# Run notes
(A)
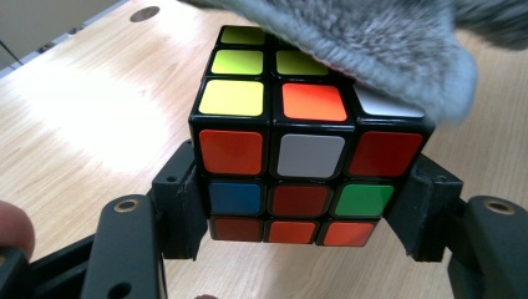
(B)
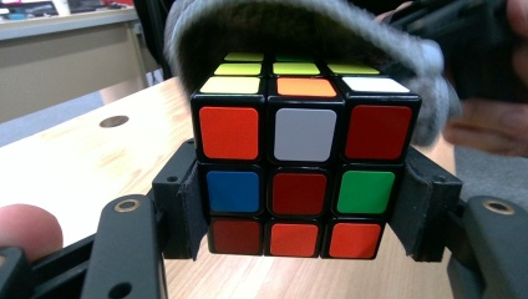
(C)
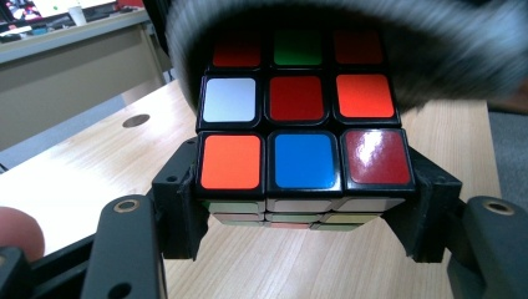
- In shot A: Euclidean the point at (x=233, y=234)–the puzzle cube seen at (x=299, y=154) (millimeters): 44
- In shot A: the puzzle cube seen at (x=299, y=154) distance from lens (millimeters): 71
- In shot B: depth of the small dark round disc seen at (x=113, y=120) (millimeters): 478
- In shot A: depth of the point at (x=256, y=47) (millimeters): 85
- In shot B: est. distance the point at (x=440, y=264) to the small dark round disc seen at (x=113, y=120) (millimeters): 507
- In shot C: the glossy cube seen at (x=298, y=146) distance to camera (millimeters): 79
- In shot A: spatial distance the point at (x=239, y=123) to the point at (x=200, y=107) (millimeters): 11
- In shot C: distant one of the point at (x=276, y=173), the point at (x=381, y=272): point at (x=381, y=272)
